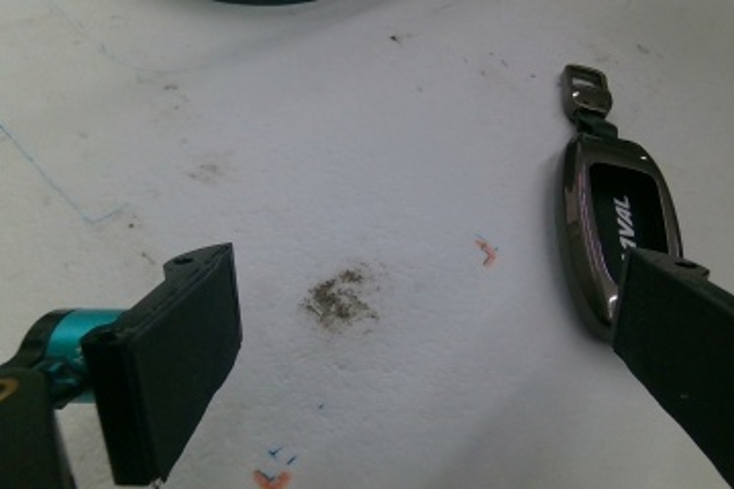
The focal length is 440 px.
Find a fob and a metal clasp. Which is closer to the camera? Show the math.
Fob: at (616, 212), depth ≈ 16.1 cm
Metal clasp: at (586, 94), depth ≈ 21.0 cm
Comparison: 16.1 < 21.0
Answer: fob
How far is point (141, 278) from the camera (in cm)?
14.2
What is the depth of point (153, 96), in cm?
19.2
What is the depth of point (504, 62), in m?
0.235
